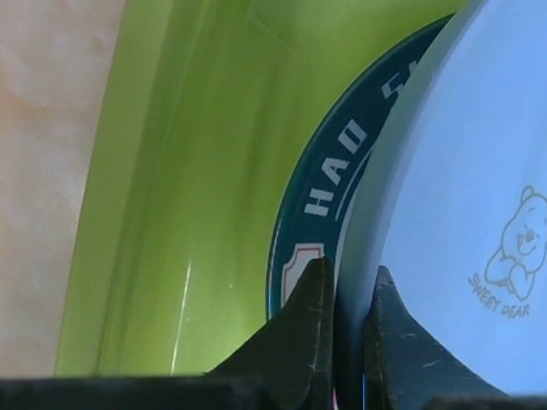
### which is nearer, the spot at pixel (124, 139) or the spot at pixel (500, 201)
The spot at pixel (124, 139).

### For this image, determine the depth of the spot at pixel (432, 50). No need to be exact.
Around 12 centimetres.

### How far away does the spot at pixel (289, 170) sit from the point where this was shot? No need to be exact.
Around 20 centimetres.

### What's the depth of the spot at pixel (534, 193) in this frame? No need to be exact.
Around 19 centimetres.

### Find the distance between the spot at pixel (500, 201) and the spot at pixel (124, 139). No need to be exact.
Around 12 centimetres.

